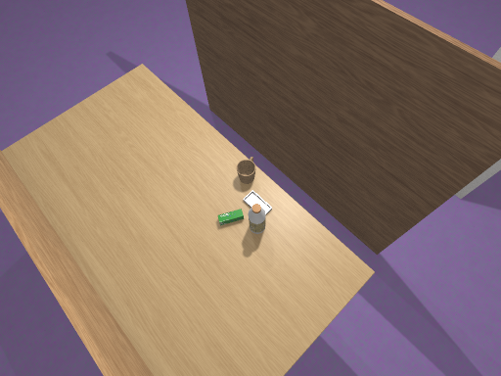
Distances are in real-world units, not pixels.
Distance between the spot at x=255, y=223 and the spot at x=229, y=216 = 0.137 m
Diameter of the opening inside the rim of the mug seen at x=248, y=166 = 0.069 m
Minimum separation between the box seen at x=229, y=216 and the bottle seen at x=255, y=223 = 0.029 m
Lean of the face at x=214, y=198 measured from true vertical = 90 deg
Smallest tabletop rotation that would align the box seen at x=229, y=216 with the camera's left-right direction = 16 deg
